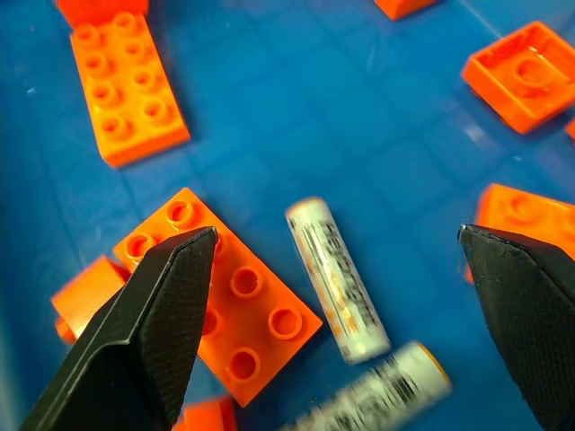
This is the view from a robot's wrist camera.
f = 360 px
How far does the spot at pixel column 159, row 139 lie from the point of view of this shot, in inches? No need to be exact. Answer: Looks like 5 in.
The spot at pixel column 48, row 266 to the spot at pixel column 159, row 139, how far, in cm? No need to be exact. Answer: approx 6 cm
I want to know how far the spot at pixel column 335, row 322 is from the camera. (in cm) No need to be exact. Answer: Estimated at 10 cm.
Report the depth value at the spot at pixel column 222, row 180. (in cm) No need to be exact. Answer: Looks like 13 cm.
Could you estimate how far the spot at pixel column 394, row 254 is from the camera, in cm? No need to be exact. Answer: Roughly 12 cm.
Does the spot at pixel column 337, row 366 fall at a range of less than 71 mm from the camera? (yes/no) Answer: No
